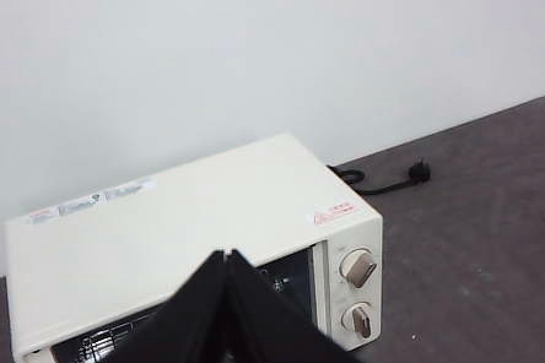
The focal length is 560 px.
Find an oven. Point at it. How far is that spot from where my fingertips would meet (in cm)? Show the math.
Where the fingertips would meet: at (230, 290), depth ≈ 12.3 cm
Oven: at (193, 243), depth ≈ 54.6 cm
Forward = object depth - fingertip depth = 54.6 - 12.3 = 42.3 cm
Right of the fingertips ≈ -3.3 cm
Down from the fingertips ≈ 5.6 cm
Straight-line distance = sqrt(forward^2 + right^2 + down^2) = sqrt(42.3^2 + (-3.3)^2 + 5.6^2) = 42.8 cm
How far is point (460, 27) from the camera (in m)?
0.956
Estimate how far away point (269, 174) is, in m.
0.631
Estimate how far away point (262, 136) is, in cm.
92.0
